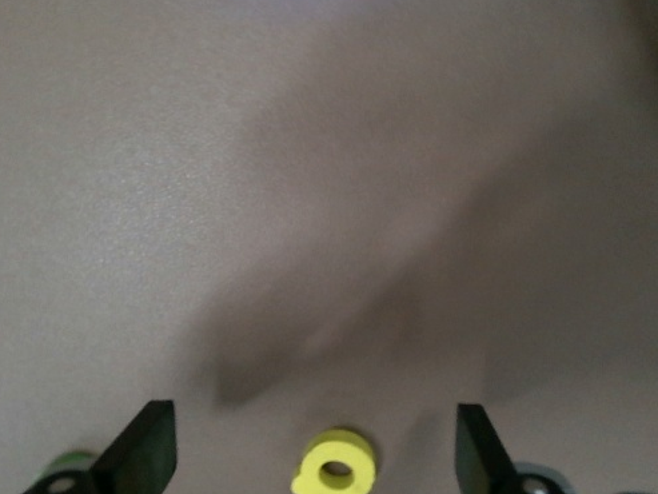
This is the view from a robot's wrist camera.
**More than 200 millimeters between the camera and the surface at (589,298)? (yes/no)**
no

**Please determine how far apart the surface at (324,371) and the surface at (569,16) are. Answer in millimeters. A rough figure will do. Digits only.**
132

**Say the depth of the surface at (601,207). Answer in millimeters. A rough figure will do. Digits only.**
156

